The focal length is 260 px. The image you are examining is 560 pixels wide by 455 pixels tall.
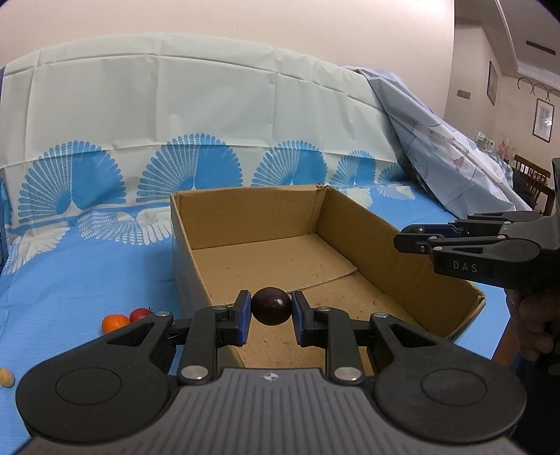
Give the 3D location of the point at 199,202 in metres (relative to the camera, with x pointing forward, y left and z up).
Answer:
(0.368, 0.108, 0.046)

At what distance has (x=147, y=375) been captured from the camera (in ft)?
0.179

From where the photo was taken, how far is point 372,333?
0.295 feet

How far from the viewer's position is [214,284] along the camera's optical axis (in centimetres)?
35.0

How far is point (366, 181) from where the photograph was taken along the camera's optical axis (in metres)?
0.960

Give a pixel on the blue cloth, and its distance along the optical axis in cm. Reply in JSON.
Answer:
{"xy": [88, 280], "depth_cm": 33.6}

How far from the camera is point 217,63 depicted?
53.0 centimetres

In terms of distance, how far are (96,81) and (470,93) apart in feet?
10.614

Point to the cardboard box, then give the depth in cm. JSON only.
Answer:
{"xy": [354, 224], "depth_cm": 43.3}

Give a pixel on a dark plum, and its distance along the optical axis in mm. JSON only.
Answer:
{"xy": [271, 305], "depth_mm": 135}

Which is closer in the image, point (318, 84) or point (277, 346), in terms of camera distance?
point (277, 346)

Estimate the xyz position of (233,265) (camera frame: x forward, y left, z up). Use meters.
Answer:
(0.393, 0.060, -0.047)

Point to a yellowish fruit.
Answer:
[6, 377]

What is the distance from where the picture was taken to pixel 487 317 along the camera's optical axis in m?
0.362

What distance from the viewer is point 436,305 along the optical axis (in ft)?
0.989

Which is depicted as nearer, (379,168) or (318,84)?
(318,84)

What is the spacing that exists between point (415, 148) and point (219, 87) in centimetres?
81.5

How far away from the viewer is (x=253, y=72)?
0.591 metres

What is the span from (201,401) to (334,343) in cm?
4.4

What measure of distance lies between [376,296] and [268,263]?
177 mm

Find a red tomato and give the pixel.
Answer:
[141, 314]

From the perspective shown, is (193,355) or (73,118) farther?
(73,118)
